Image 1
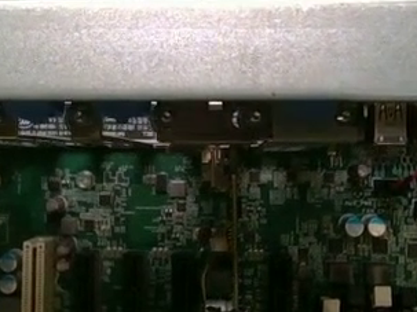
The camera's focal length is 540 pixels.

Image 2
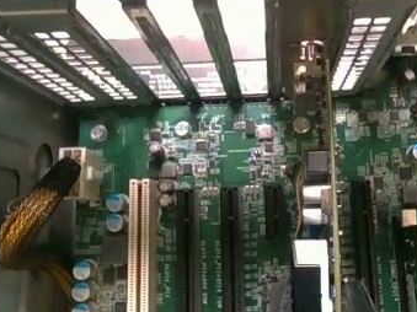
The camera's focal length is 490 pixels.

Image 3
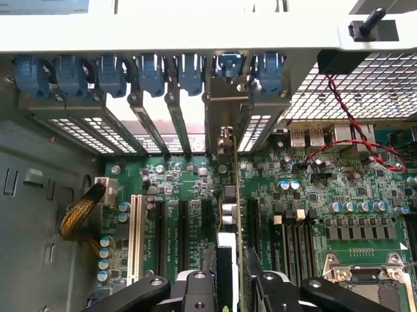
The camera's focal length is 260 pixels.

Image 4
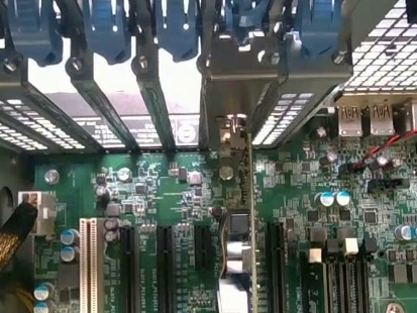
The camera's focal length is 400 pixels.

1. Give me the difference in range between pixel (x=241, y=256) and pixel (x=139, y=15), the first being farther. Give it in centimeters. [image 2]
8.5
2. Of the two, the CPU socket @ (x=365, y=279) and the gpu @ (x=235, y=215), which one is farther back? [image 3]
CPU socket
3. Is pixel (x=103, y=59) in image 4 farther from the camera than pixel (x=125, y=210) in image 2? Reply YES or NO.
NO.
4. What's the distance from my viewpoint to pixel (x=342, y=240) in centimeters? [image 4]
21.7
